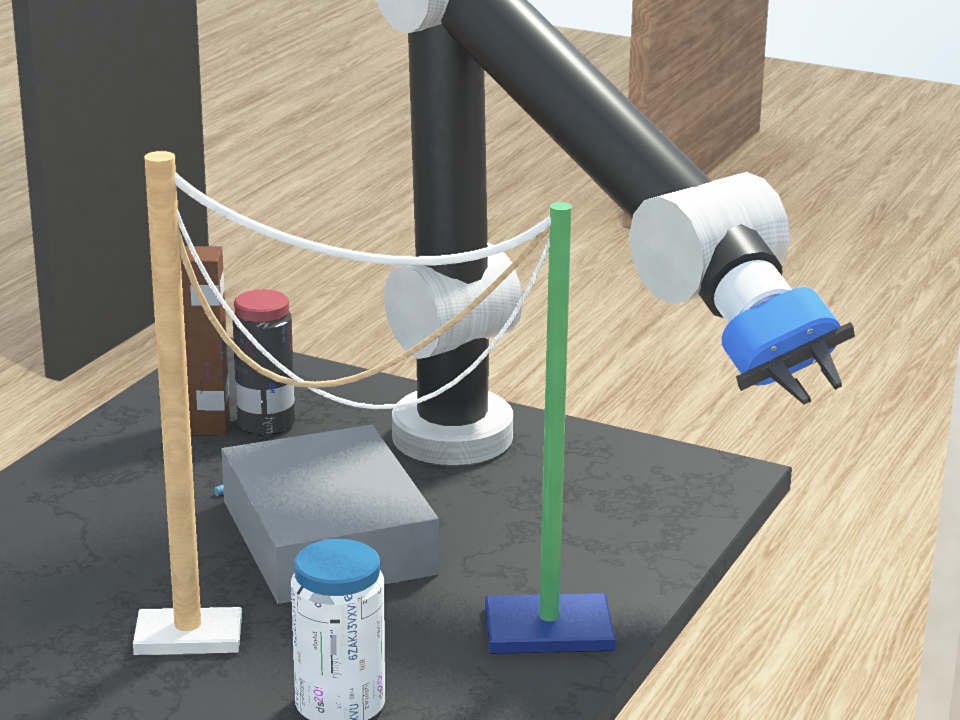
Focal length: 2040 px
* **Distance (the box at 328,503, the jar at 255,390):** 0.27 m
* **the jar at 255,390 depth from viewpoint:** 2.13 m
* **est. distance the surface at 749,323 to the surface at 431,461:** 0.50 m
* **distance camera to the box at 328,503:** 1.91 m
